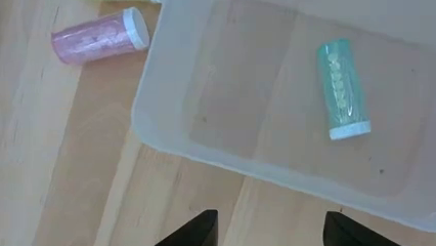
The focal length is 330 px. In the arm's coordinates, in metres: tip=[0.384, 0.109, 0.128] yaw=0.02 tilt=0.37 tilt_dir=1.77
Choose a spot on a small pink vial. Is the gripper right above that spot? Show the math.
Small pink vial: pixel (101, 36)
Going straight down, the gripper lands at: (270, 199)
Gap right in the image ~ -0.115 m
Gap up in the image ~ 0.114 m
Image right, in the arm's axes = (cos(yaw), sin(yaw)) = (cos(0.02), sin(0.02)) = (1.000, 0.020)
Image up, in the arm's axes = (-sin(yaw), cos(yaw)) = (-0.020, 1.000)
Move = gap right * image right + gap up * image up = -0.115 * (1.000, 0.020) + 0.114 * (-0.020, 1.000) = (-0.117, 0.112) m
New position = tip + move = (0.384, 0.109) + (-0.117, 0.112) = (0.267, 0.221) m
Distance to move = sqrt((-0.117)**2 + 0.112**2) = 0.162 m
Lined up (within 0.02 m)? 0.162 >= 0.02, so no
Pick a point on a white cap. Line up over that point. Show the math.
White cap: pixel (350, 130)
Going straight down, the gripper lands at: (270, 199)
Gap right in the image ~ 0.051 m
Gap up in the image ~ 0.046 m
Image right, in the arm's axes = (cos(yaw), sin(yaw)) = (cos(0.02), sin(0.02)) = (1.000, 0.020)
Image up, in the arm's axes = (-sin(yaw), cos(yaw)) = (-0.020, 1.000)
Move = gap right * image right + gap up * image up = 0.051 * (1.000, 0.020) + 0.046 * (-0.020, 1.000) = (0.050, 0.047) m
New position = tip + move = (0.384, 0.109) + (0.050, 0.047) = (0.434, 0.156) m
Distance to move = sqrt(0.050**2 + 0.047**2) = 0.069 m
Lined up before the move (within 0.02 m)? 0.069 >= 0.02, so no
